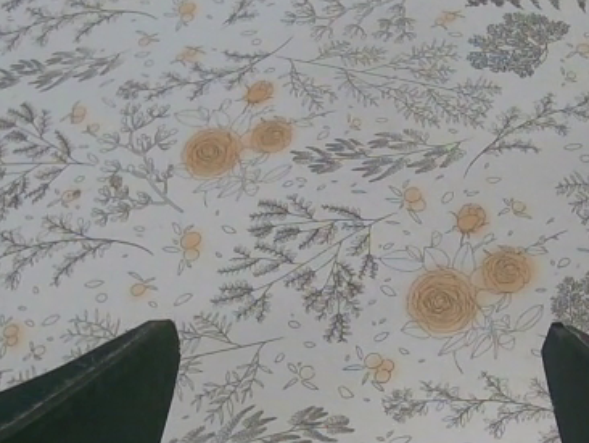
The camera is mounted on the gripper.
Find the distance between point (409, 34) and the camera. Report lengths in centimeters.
44.9 cm
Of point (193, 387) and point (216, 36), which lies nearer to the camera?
Point (193, 387)
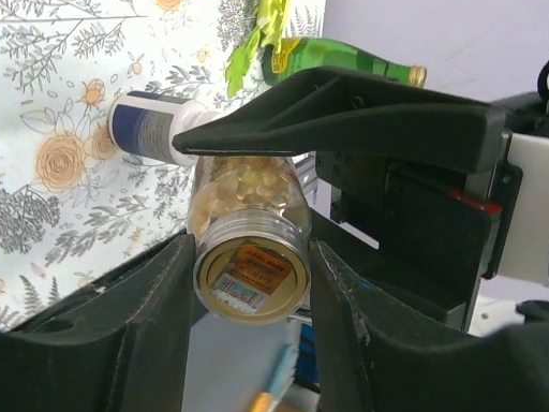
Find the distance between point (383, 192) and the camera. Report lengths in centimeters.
19.4 cm
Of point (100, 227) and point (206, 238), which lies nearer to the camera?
Point (206, 238)
